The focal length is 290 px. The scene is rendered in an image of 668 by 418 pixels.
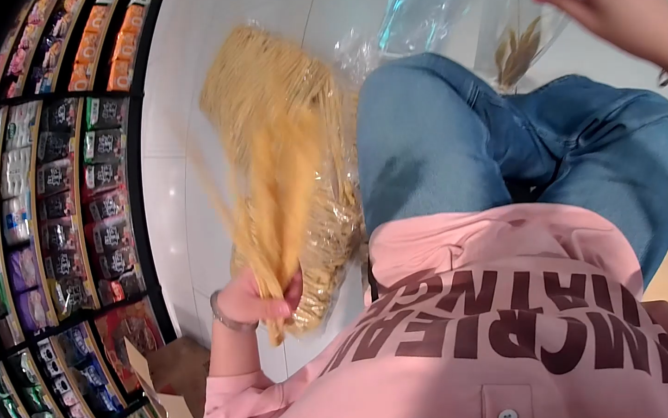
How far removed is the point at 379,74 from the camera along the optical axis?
38.6 centimetres

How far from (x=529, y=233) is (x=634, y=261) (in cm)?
16.2

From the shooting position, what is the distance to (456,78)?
35.1 cm

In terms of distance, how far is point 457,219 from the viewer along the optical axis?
337 millimetres

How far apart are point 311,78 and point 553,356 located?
664 mm

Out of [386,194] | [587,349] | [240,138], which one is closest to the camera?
[587,349]

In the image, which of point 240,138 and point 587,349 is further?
point 240,138

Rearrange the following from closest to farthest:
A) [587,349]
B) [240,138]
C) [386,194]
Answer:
[587,349], [386,194], [240,138]

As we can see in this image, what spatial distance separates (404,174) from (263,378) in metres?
0.332

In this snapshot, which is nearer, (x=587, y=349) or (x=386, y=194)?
(x=587, y=349)

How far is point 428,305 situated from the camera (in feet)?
0.722

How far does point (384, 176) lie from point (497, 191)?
16.3 cm

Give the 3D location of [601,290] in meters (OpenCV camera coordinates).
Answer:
(0.243, 0.073, 0.167)

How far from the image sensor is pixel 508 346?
0.130 meters

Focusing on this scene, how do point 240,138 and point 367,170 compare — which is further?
point 240,138

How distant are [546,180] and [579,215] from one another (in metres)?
0.203

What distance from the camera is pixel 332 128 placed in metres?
0.609

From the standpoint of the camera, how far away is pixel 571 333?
0.376 ft

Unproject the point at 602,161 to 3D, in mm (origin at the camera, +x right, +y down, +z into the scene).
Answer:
(350, -76, 250)

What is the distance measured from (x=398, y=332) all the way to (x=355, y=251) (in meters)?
0.541

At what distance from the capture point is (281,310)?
0.250 m

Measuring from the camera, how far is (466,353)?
13.8 cm

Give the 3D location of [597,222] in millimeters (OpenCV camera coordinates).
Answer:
(320, 9, 240)
